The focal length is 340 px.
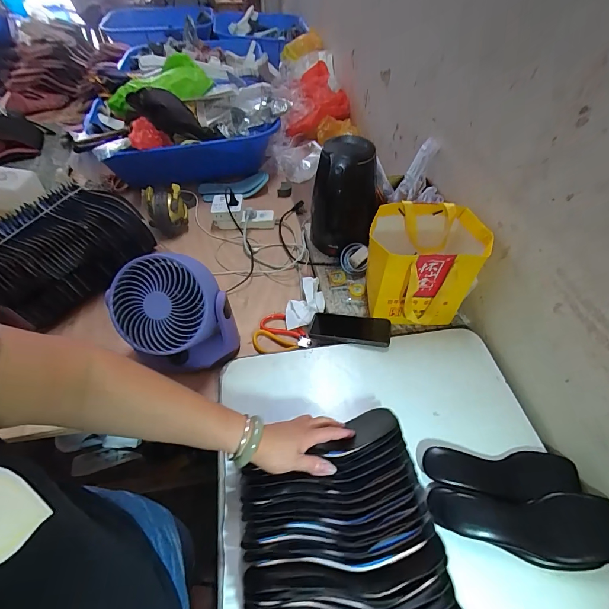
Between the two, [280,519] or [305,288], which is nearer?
[280,519]

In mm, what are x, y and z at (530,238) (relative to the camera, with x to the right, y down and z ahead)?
(365, -107, 547)

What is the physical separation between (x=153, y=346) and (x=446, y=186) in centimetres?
71.7

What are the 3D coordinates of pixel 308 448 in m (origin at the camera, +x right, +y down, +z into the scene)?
(0.005, 0.201, 0.475)

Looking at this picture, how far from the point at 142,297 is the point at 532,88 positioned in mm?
710

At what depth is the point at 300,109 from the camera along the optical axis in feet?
4.152

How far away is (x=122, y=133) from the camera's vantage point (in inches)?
38.78

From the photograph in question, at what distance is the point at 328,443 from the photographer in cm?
48.5

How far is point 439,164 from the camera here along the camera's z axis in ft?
2.599

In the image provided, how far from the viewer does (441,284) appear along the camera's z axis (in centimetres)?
64.4

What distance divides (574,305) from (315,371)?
413 mm

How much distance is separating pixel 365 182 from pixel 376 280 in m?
0.235

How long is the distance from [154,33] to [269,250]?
140.6 cm

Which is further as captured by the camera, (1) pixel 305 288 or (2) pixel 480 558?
(1) pixel 305 288

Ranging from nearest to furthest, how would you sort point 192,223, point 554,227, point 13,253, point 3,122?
point 554,227
point 13,253
point 192,223
point 3,122

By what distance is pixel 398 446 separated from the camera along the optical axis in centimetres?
47.9

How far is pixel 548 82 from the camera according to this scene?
0.499 m

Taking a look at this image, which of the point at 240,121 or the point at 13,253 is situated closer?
the point at 13,253

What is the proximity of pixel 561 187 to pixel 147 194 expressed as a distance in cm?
88.9

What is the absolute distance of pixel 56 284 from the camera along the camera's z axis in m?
0.703

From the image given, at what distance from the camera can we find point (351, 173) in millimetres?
682

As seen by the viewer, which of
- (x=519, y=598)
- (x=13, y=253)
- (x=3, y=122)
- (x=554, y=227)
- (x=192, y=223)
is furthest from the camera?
(x=3, y=122)

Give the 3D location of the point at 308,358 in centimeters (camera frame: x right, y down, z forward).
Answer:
(0.9, 10.4, 65.5)
